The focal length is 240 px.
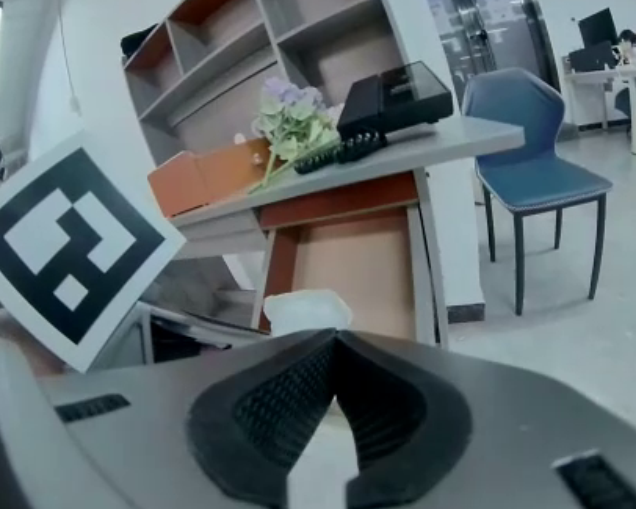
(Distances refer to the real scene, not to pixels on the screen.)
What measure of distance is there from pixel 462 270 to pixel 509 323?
0.291 meters

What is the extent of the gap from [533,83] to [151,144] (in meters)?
1.532

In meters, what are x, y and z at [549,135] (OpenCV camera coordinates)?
(0.947, -0.446, 0.616)

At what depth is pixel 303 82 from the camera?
1.589 feet

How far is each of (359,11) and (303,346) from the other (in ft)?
1.934

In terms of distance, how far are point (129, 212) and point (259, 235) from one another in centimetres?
24.5

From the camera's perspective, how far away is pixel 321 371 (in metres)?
0.099

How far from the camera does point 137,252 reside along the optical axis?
0.079 metres

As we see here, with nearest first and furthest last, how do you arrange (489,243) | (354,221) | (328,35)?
(354,221)
(328,35)
(489,243)

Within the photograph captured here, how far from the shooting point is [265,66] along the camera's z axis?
53.1 cm

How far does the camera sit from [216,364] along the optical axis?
7.7cm

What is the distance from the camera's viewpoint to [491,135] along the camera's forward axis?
5.12 inches

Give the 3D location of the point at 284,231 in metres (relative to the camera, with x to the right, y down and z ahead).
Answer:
(-0.048, -0.033, 0.331)

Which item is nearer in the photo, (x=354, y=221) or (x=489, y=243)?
(x=354, y=221)

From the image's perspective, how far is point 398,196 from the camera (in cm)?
22.5

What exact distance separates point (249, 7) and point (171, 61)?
0.386 meters

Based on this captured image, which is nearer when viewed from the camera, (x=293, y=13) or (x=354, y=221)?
(x=354, y=221)

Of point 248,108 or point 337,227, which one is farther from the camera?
point 248,108

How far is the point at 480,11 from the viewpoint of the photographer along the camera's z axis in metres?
1.469

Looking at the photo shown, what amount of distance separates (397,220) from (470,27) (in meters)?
3.400

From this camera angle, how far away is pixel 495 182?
0.688 meters

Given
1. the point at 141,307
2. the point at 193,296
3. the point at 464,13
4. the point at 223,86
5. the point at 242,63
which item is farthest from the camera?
the point at 464,13

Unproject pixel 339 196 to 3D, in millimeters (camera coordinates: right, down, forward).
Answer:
(23, -65, 255)
